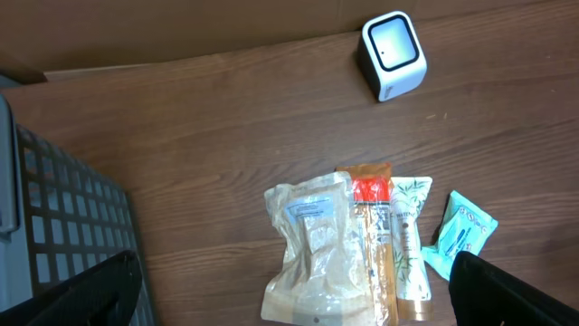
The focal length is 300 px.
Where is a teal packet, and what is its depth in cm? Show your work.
Location: (469, 225)
Edge pixels: (433, 268), (476, 206)
Apparent size = sqrt((476 - 433)**2 + (268 - 206)**2) = 75 px
True size ~ 12.2 cm
Distance from the camera = focal length * true size / apparent size = 300 * 12.2 / 75 = 48.8 cm
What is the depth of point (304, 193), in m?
0.476
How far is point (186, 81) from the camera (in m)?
0.586
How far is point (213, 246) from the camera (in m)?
0.494
